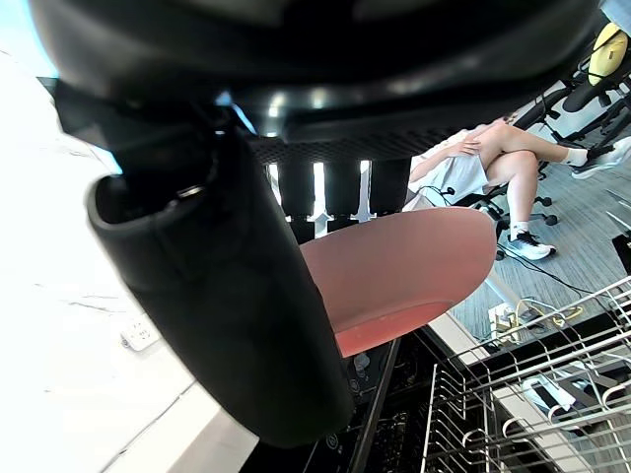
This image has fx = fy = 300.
1. Work out how far pixel x=323, y=155 is from the camera's viewpoint.
7.8cm
2. Camera-to-pixel x=323, y=339 range?
6.6cm
3. Estimate depth: pixel x=255, y=403.
6.4cm
4. what's the gap in depth from pixel x=428, y=250 to pixel x=144, y=378
58.7cm
5. In terms of distance from the camera, by what margin does pixel x=145, y=361 exceed pixel x=353, y=148?
64.7cm
6. Checking: how far is pixel x=145, y=361 from pixel x=255, y=403?
81.5cm
